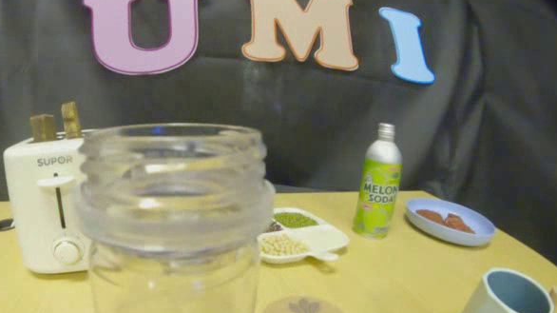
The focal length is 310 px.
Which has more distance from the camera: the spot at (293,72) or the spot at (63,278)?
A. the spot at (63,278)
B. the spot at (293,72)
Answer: B. the spot at (293,72)
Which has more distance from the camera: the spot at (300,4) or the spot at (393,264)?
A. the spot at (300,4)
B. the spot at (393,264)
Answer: A. the spot at (300,4)
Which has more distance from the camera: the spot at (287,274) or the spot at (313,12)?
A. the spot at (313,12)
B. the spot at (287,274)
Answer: A. the spot at (313,12)
